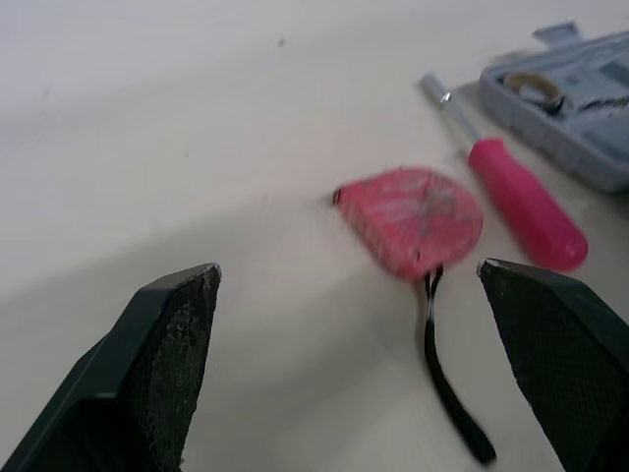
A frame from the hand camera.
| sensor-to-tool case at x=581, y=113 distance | 0.251 metres |
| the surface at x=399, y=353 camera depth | 0.148 metres |
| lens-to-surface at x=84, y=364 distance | 0.059 metres |
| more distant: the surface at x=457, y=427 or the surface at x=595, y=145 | The surface at x=595, y=145 |
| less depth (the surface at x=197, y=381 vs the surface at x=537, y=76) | The surface at x=197, y=381 |
